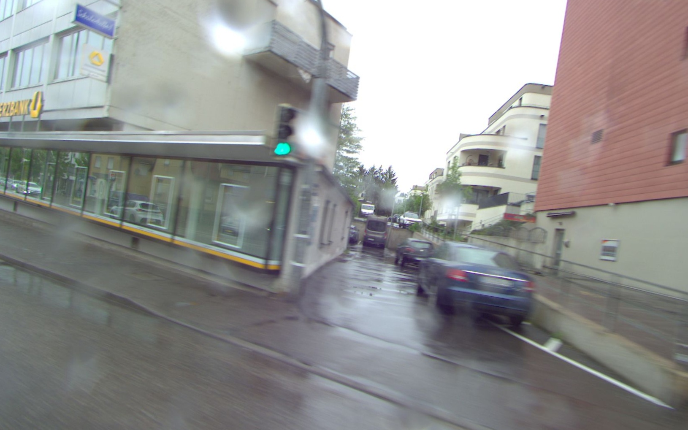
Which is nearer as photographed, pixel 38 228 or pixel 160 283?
pixel 160 283

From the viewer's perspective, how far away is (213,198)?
33.2 feet

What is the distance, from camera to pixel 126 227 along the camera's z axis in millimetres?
10946

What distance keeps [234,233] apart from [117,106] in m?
6.66

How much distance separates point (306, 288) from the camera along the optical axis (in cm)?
906

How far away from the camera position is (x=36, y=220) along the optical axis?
16.0m

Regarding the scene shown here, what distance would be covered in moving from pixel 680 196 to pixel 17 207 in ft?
81.9

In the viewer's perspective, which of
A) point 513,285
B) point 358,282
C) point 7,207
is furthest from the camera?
point 7,207

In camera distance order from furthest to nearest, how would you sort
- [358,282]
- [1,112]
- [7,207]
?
1. [7,207]
2. [1,112]
3. [358,282]

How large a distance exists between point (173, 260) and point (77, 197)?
5796 millimetres

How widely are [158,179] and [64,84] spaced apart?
18.4 ft

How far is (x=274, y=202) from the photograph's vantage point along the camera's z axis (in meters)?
7.69

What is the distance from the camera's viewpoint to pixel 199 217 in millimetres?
9861

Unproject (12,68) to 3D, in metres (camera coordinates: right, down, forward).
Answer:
(-14.60, -6.15, 18.81)

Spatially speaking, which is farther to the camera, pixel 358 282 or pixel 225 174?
pixel 358 282

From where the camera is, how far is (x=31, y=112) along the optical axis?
1399cm

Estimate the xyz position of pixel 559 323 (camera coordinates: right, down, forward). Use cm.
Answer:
(392, 190, 747)

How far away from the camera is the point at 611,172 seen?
60.0 feet

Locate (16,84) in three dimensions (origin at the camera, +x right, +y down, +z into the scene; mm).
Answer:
(-14108, -5404, 18397)

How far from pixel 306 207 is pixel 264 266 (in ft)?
4.39

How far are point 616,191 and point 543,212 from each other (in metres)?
7.63

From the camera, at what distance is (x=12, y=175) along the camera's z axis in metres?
17.8

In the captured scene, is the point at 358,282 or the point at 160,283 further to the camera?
the point at 358,282
